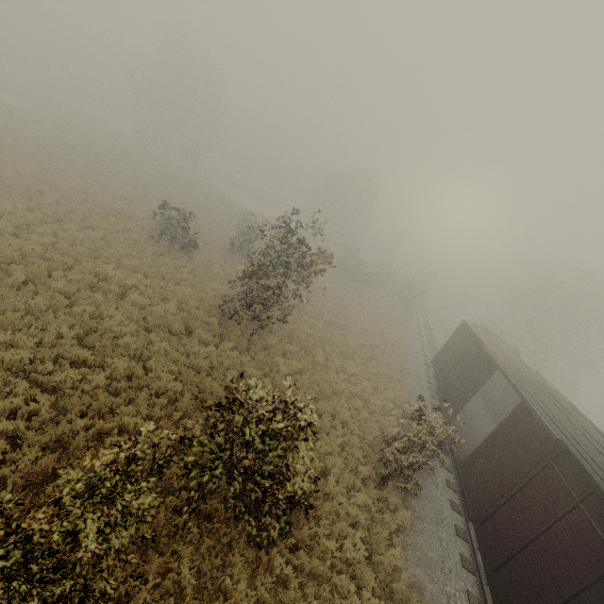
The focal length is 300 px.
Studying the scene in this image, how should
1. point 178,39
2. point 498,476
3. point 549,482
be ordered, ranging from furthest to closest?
point 178,39, point 498,476, point 549,482

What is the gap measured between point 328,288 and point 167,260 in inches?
675

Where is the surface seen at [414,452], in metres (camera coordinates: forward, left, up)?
(10.75, -4.01, -5.36)

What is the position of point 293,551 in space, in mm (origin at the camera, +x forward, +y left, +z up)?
(7695, 228, -6361)

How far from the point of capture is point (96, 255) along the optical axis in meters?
15.1

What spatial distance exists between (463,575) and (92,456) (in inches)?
418

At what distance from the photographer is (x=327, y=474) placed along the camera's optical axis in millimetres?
10344

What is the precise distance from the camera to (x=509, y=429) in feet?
32.5

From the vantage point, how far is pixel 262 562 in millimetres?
7023

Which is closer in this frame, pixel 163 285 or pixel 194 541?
pixel 194 541

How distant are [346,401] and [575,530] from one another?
354 inches

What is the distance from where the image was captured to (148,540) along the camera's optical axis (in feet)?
14.8

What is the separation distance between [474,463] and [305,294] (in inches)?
670

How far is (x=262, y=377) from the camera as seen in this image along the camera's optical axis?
42.3ft

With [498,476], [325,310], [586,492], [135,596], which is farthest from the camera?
[325,310]

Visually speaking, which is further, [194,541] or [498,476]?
[498,476]

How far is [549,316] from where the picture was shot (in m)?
30.1

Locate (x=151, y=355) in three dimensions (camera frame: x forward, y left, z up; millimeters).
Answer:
(10875, 5421, -1920)

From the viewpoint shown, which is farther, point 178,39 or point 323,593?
point 178,39
